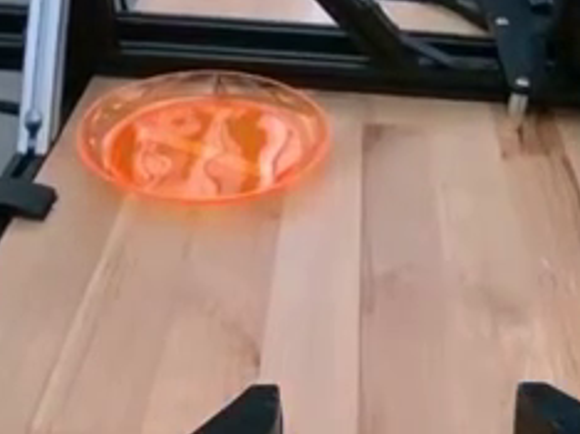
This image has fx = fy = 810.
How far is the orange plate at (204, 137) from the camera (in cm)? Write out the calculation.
Real size ≈ 15.4 cm
Edges: (78, 137), (328, 137)
Apparent size = 328 - 78 = 250 px
Distance from the camera = focal length · real size / apparent size = 810 · 15.4 / 250 = 49.9 cm
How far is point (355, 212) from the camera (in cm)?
46.4
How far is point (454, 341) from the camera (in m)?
0.388
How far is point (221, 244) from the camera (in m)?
0.436
